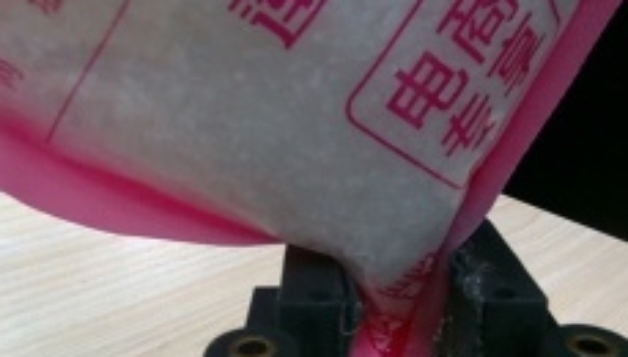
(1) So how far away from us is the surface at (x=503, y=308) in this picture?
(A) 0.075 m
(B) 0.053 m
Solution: A
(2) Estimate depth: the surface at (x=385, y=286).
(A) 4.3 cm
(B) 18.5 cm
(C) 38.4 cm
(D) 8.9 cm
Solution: D
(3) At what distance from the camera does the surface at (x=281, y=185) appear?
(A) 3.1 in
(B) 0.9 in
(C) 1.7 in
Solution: A
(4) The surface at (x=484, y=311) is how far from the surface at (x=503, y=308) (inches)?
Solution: 0.1 in
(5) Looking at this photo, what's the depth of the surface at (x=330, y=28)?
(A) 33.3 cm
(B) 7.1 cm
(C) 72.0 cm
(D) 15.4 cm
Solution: B
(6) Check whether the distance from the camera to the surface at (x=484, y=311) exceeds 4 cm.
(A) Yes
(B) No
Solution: A
